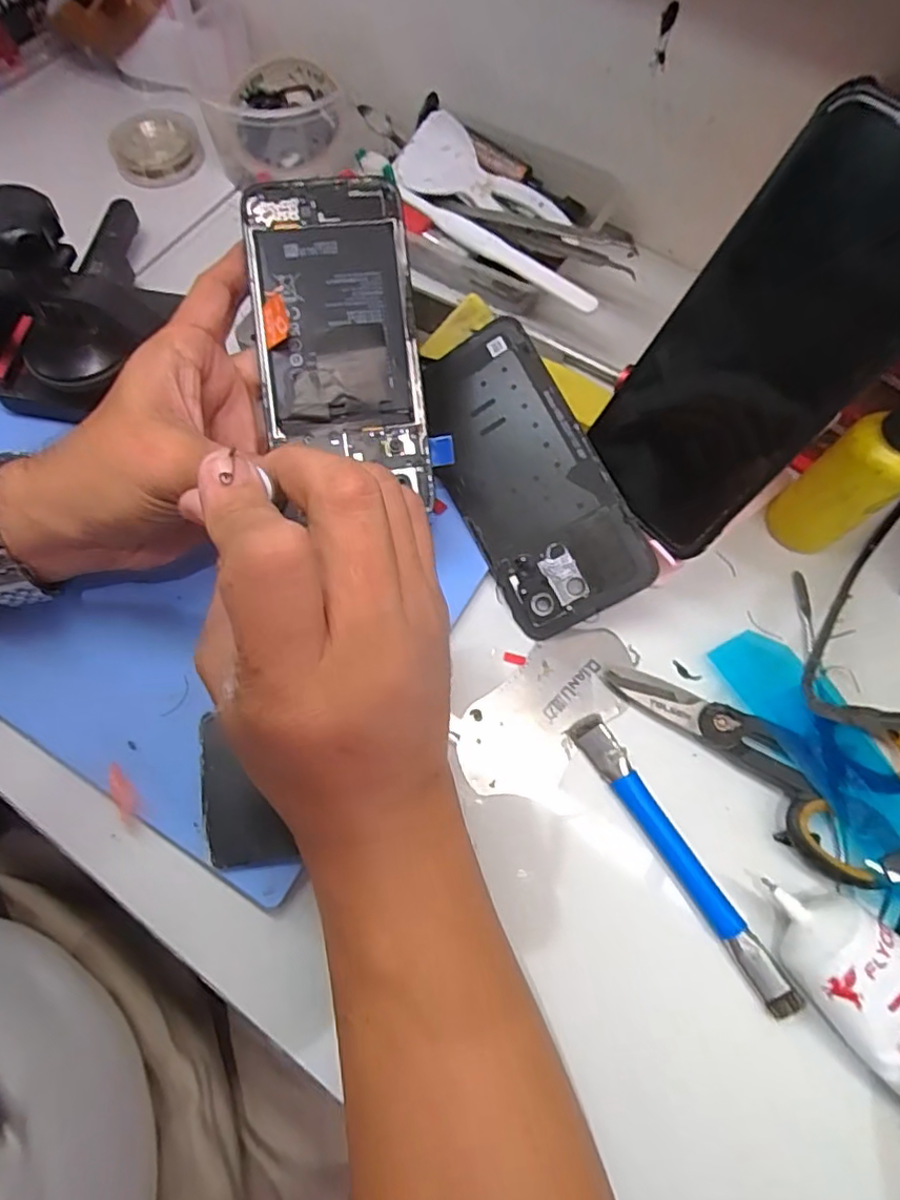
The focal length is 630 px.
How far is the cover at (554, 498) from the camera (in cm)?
32.3
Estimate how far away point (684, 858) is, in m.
0.276
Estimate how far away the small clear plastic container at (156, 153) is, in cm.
44.5
